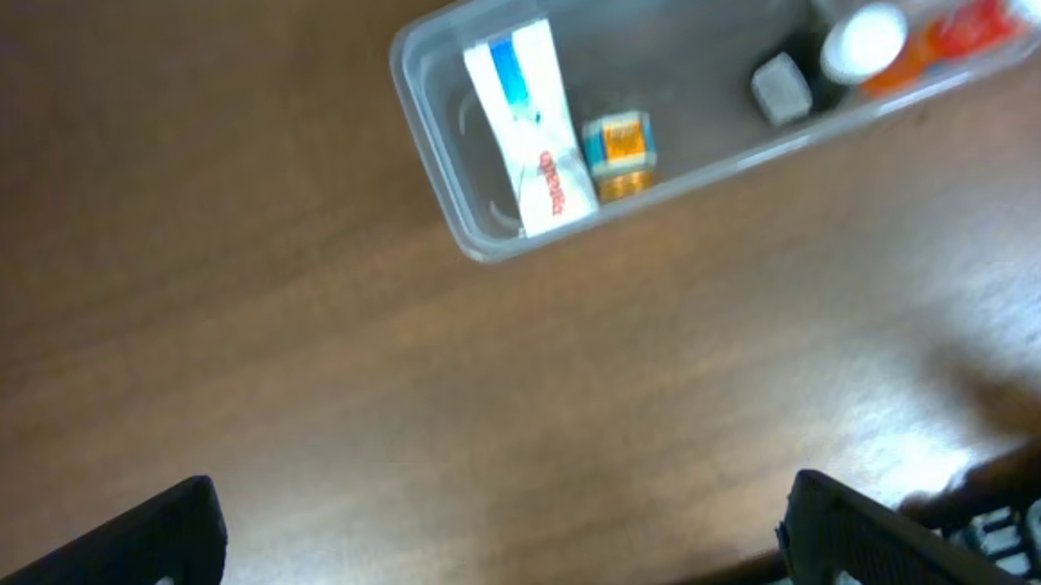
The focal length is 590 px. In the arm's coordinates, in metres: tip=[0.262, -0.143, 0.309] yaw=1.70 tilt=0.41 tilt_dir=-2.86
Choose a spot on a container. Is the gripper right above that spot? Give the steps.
Container: at (664, 38)
Spot straight below the gripper: (538, 322)
Gap right in the image: about 0.083 m
Gap up in the image: about 0.196 m
Image right, in the arm's axes = (cos(yaw), sin(yaw)) = (cos(1.70), sin(1.70)) = (-0.129, 0.992)
Image up, in the arm's axes = (-sin(yaw), cos(yaw)) = (-0.992, -0.129)
Move = gap right * image right + gap up * image up = 0.083 * (-0.129, 0.992) + 0.196 * (-0.992, -0.129) = (-0.205, 0.057) m
New position = tip + move = (0.262, -0.143) + (-0.205, 0.057) = (0.057, -0.086) m
Length of the move = sqrt((-0.205)^2 + 0.057^2) = 0.213 m
Lined up (within 0.02 m)? 0.213 >= 0.02, so no
